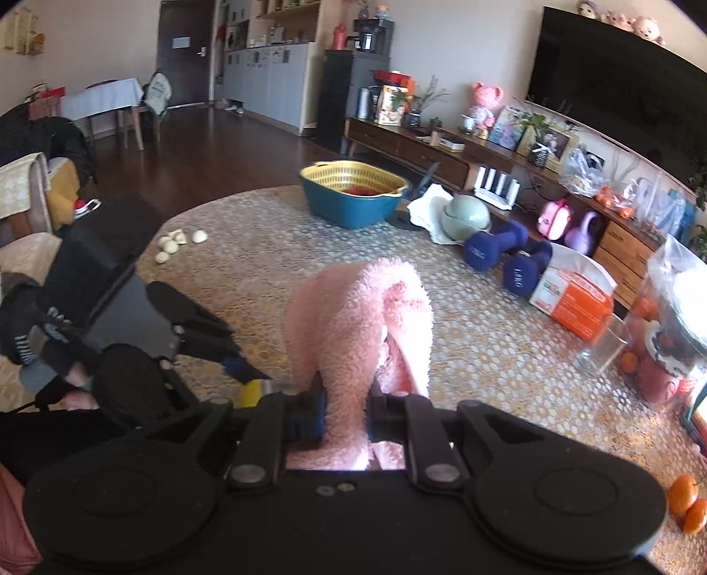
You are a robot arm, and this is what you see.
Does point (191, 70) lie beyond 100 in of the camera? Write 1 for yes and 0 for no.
1
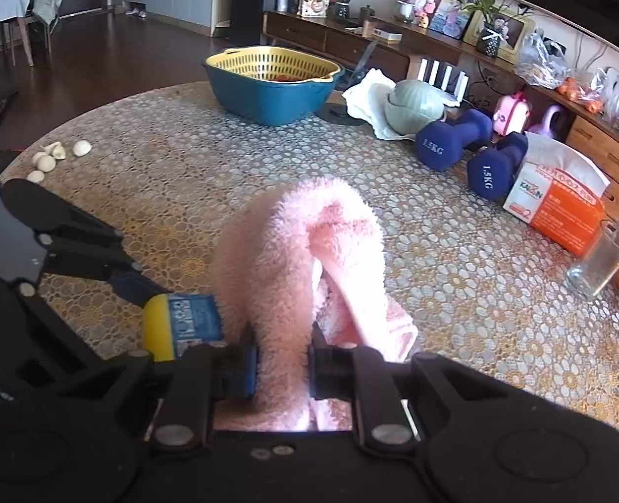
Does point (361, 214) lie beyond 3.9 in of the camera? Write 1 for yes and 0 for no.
1
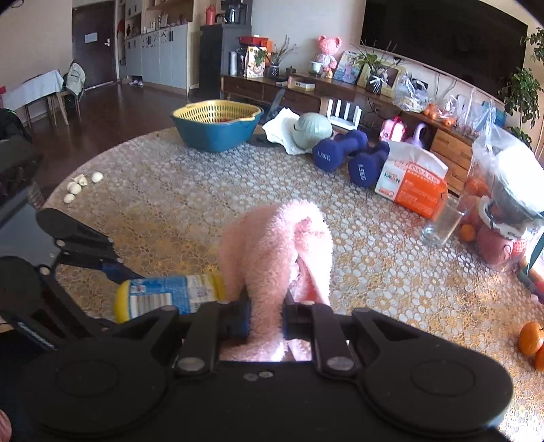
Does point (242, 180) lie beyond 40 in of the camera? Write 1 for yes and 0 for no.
0
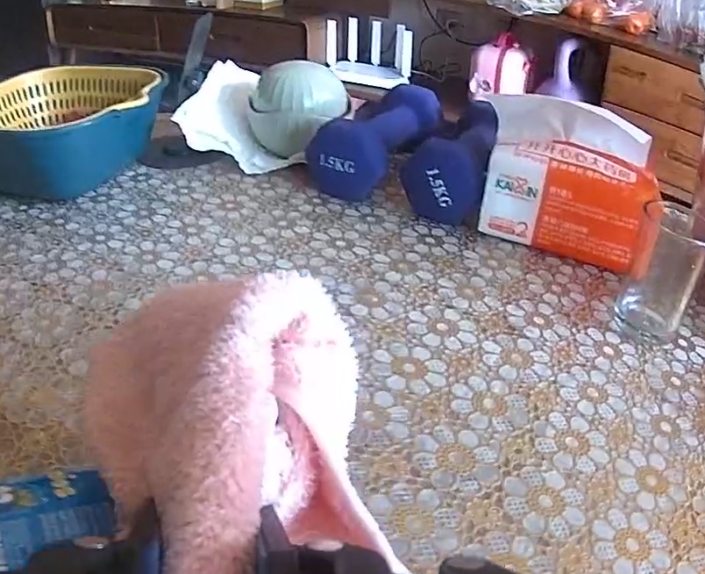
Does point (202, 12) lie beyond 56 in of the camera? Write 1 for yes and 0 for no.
1
